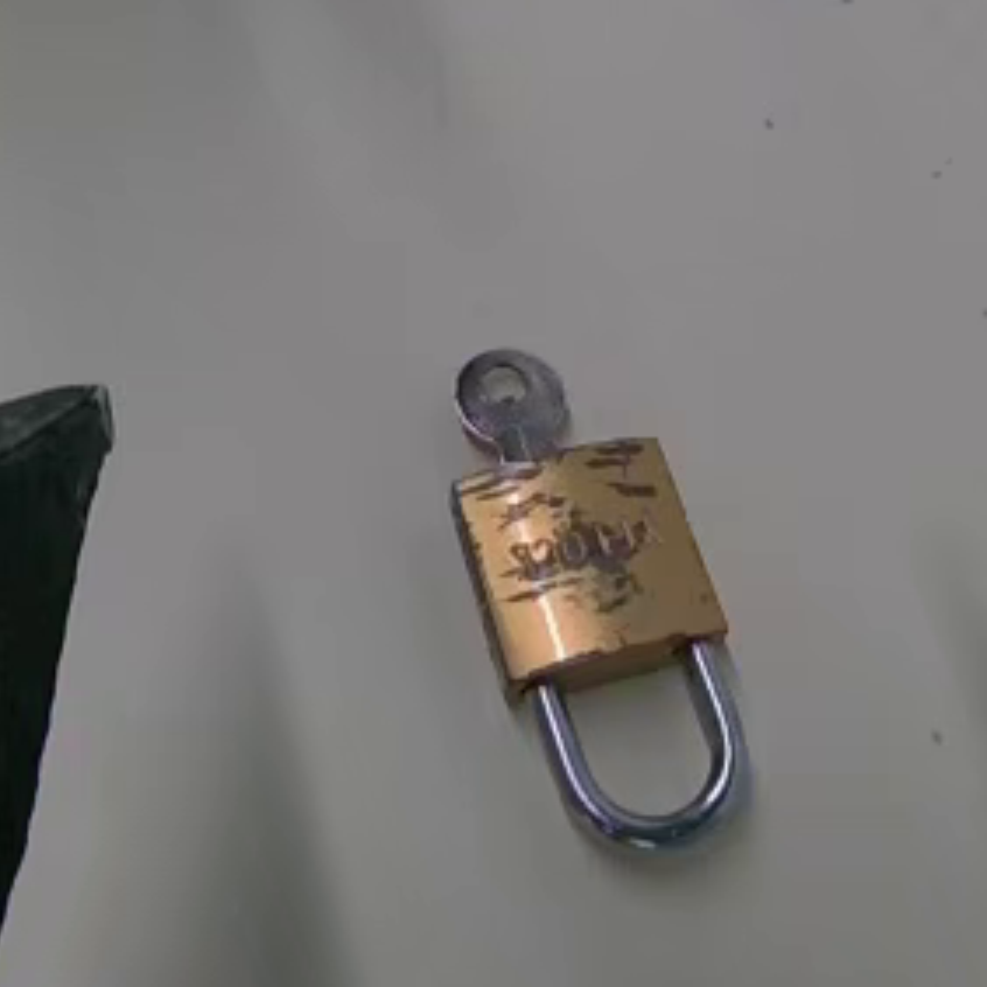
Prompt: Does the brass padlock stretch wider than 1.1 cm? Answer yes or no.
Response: Yes.

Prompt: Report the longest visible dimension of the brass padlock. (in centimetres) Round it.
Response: About 6 cm, I think.

